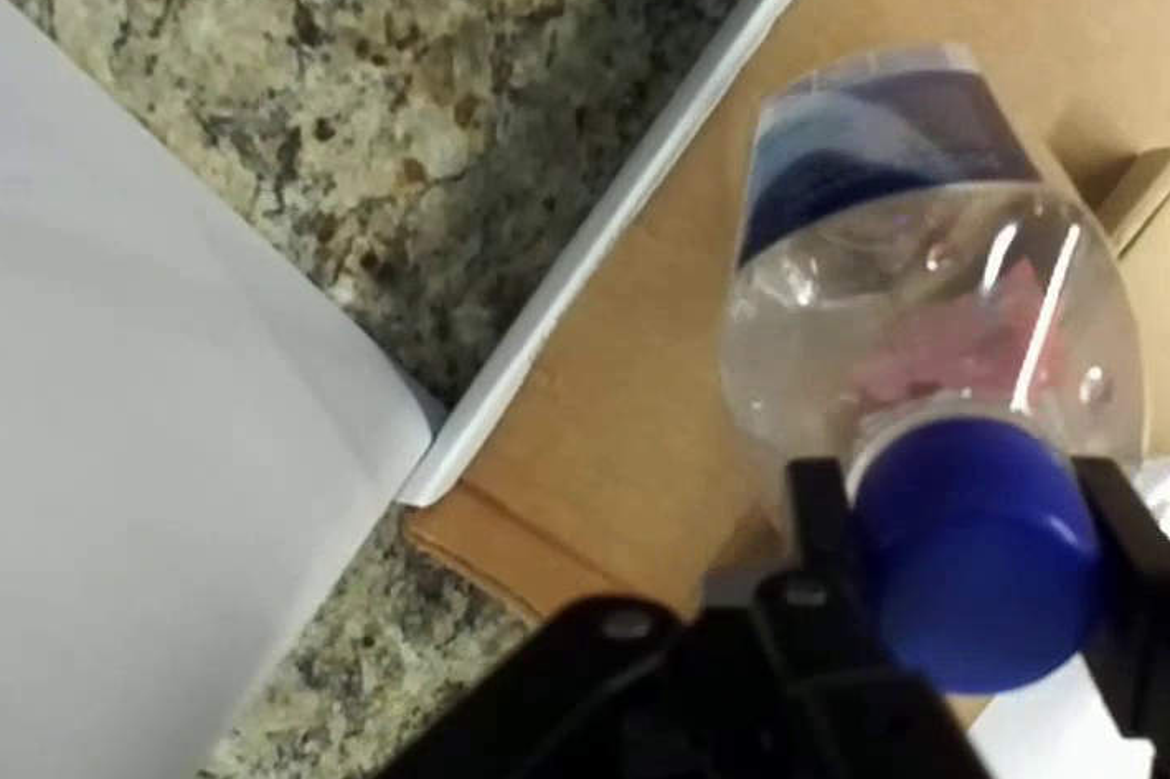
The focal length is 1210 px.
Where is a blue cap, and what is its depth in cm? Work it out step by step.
Location: (972, 527)
Endpoints: (937, 421), (1016, 685)
Apparent size = √((1016 - 937)² + (685 - 421)²) = 276 px
Actual size ≈ 3.4 cm
Depth = focal length × actual size / apparent size = 1210 × 3.4 / 276 = 14.9 cm
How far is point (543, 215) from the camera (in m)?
0.292
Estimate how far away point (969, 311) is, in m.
0.176
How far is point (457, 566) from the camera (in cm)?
27.7
